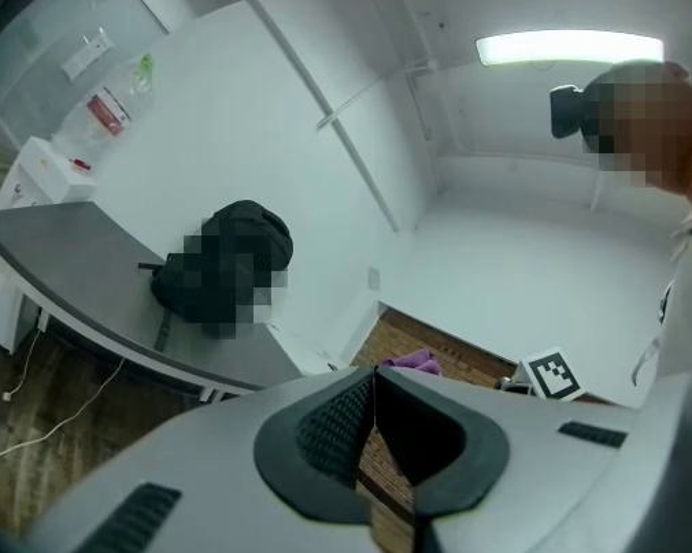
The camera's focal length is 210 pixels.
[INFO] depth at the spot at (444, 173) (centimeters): 218.3
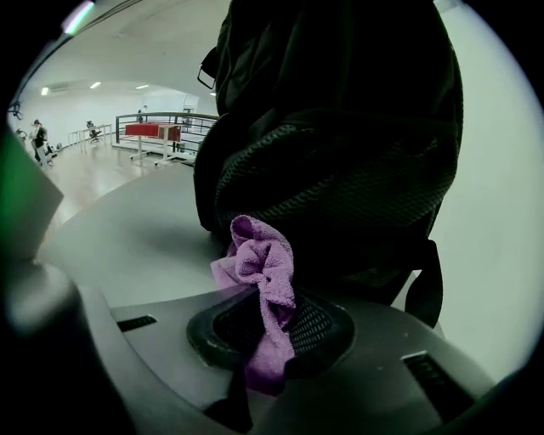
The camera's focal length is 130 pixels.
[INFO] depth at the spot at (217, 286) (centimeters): 12.8
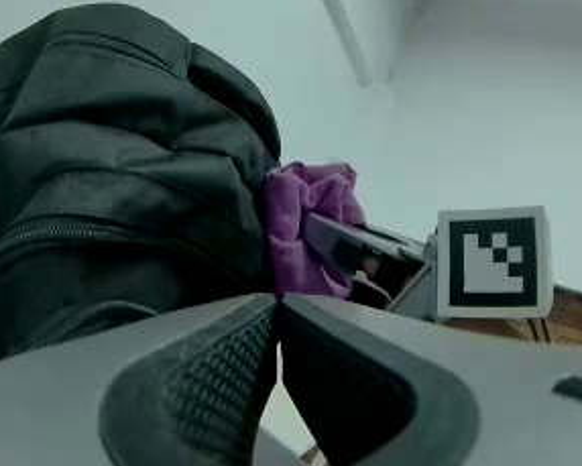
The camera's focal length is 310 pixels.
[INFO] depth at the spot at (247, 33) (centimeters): 82.7
